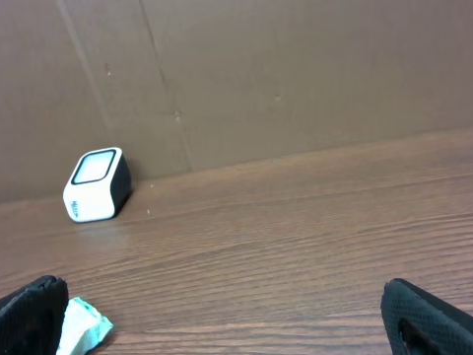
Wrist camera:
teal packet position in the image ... (81, 328)
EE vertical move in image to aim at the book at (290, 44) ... Can't see any book
